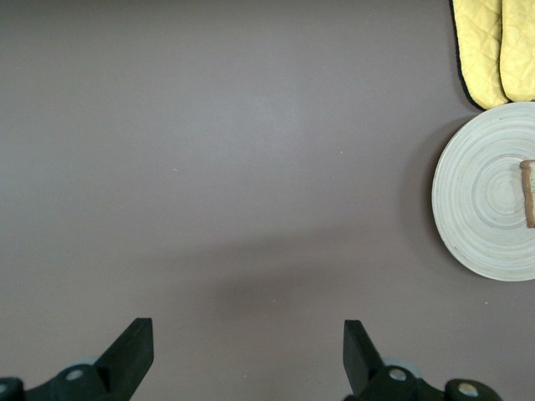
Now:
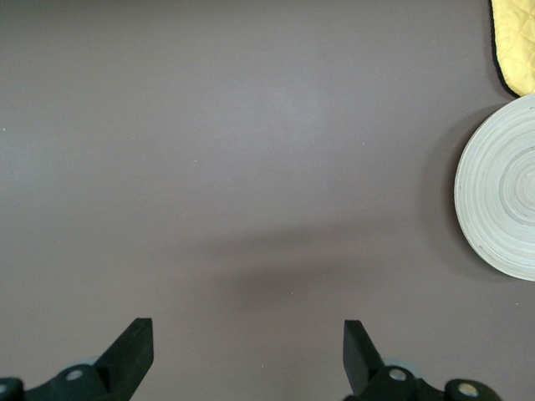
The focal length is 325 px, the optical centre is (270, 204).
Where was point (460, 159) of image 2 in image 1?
[437, 164]
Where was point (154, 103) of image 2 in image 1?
[135, 112]
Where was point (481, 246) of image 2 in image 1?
[456, 248]
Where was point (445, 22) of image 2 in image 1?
[416, 39]
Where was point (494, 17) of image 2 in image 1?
[458, 35]
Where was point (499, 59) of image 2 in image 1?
[464, 74]
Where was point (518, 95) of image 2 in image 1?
[482, 108]
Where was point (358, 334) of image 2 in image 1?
on the gripper
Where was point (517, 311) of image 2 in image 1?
[490, 309]
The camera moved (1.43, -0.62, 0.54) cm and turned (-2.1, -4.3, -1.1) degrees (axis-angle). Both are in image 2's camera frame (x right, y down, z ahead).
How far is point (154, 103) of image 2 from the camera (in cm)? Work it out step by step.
Match in image 1: (135, 112)
Lens distortion: small
Without the rotation = (135, 112) rotated by (2.1, 4.3, 1.1) degrees = (163, 99)
Parallax in x = 163 − 154 = 9 px, too small to triangulate
Depth by eye ≈ 53.3 cm
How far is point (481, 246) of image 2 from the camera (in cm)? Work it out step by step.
Match in image 1: (456, 248)
Lens distortion: small
Without the rotation = (456, 248) rotated by (2.1, 4.3, 1.1) degrees = (488, 242)
Parallax in x = 488 − 481 = 7 px, too small to triangulate
Depth by eye ≈ 52.8 cm
